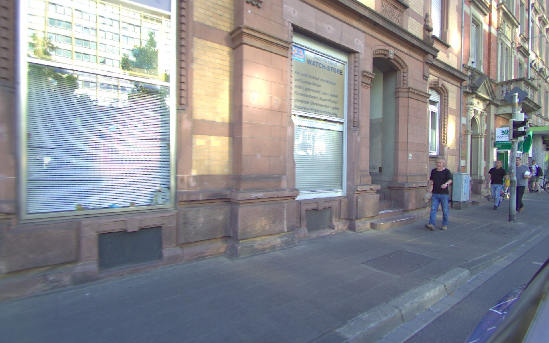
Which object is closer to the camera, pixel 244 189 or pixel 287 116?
pixel 244 189

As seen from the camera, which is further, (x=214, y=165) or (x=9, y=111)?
(x=214, y=165)

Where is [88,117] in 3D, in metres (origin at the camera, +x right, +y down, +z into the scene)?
(-2.43, -0.65, 3.79)

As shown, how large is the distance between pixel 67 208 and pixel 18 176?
66 centimetres

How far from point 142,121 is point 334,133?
3.95m

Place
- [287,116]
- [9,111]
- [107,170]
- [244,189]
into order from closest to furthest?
[9,111]
[107,170]
[244,189]
[287,116]

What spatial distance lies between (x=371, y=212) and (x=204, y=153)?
418 cm

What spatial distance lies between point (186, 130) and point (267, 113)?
1367 millimetres

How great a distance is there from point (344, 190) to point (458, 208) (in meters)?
5.85

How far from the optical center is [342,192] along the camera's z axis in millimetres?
6469

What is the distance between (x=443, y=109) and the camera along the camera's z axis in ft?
33.4

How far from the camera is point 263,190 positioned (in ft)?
15.2

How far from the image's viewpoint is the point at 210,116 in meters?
4.52

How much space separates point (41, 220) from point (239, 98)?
3.04 metres

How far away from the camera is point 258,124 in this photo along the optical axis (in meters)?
4.70

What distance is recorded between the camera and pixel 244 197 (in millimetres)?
4423

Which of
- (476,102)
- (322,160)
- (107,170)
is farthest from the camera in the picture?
(476,102)

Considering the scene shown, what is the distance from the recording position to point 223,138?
4.65 meters

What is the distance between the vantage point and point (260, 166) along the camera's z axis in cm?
474

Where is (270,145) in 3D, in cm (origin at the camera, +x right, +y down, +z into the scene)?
(0, -38, 485)

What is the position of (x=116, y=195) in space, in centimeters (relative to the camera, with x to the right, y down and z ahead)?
(-218, 37, 400)

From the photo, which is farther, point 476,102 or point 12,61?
point 476,102

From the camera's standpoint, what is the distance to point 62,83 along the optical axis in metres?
3.63
